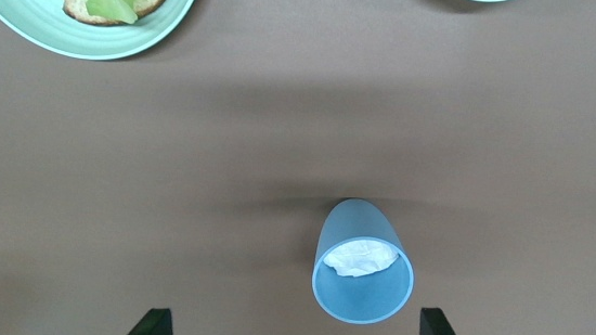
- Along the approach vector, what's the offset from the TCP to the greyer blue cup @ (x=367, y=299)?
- Something like 19.0 cm.
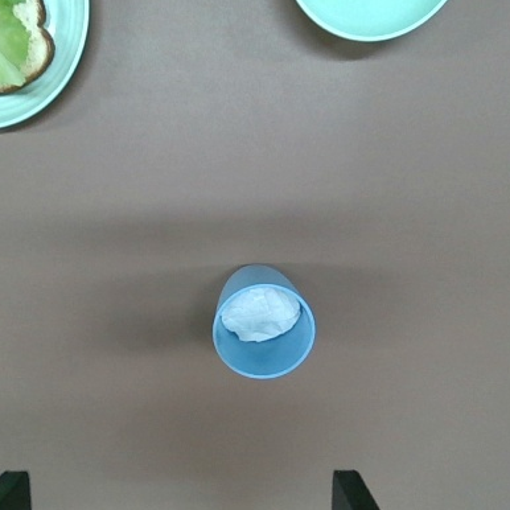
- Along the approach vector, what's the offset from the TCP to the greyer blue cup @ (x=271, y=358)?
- Something like 26.5 cm.
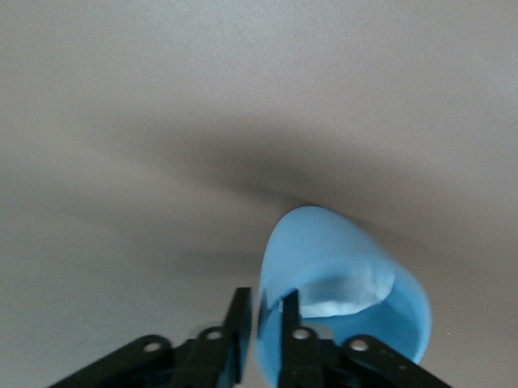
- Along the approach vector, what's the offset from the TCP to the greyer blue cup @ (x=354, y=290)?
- Something like 3.6 cm.
